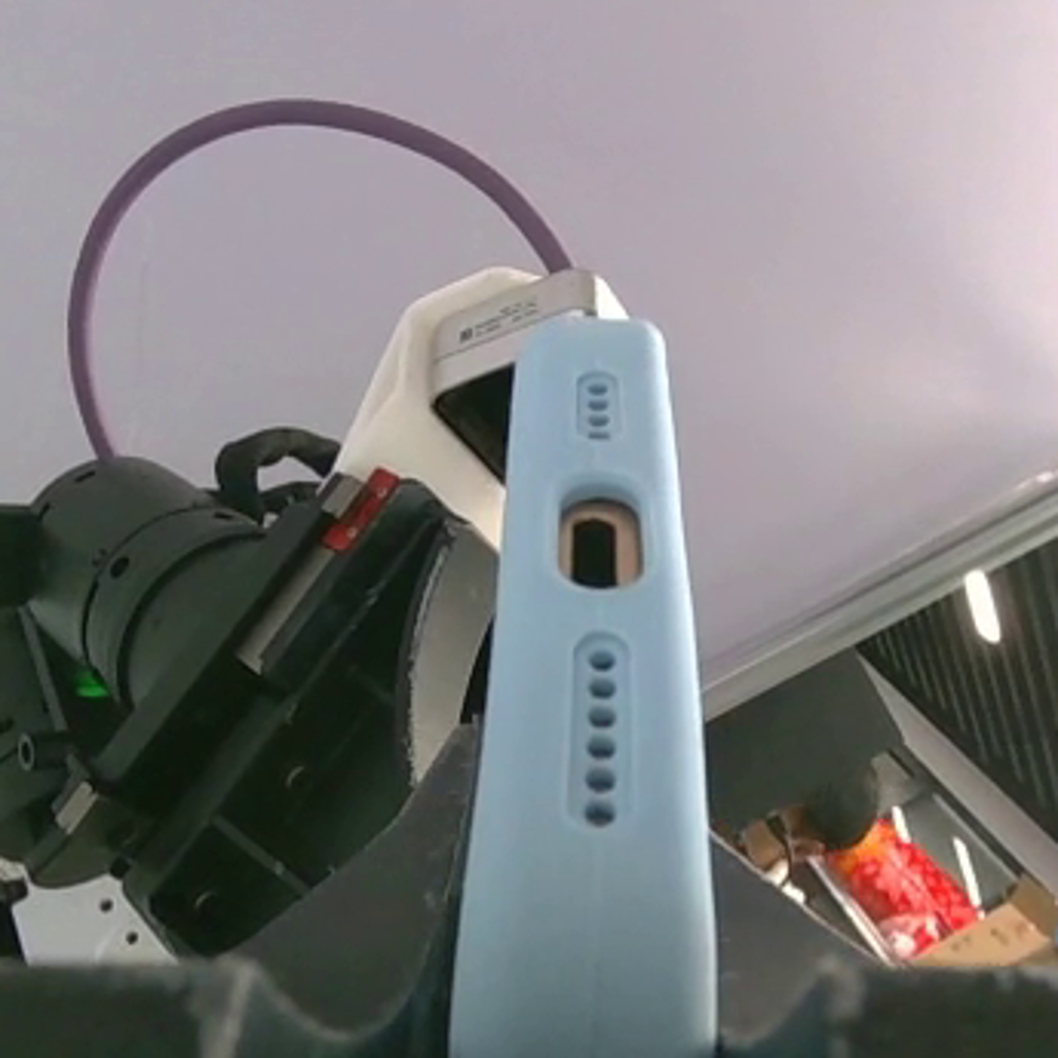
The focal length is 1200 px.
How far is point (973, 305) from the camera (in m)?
0.91
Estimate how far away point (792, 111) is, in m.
0.80
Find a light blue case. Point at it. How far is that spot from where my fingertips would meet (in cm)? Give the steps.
Where the fingertips would meet: at (553, 750), depth ≈ 14.9 cm
Light blue case: at (581, 1004), depth ≈ 6.3 cm
Ahead = object depth - fingertip depth = 6.3 - 14.9 = -8.6 cm
Right of the fingertips ≈ 0.3 cm
Down from the fingertips ≈ 0.3 cm
Total distance = √(ahead² + right² + down²) = √((-8.6)² + 0.3² + 0.3²) = 8.6 cm
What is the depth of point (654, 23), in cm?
74.4
